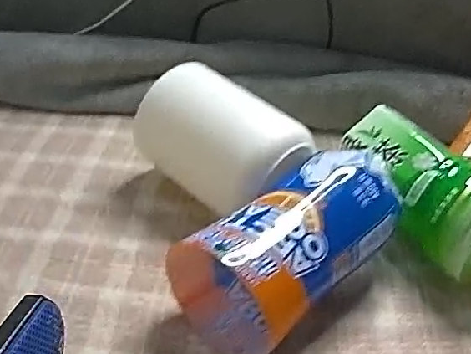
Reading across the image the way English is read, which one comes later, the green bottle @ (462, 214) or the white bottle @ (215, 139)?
The green bottle

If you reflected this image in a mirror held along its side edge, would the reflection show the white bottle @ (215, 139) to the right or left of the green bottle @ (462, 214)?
Right

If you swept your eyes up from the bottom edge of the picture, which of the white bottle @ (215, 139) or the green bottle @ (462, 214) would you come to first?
The green bottle

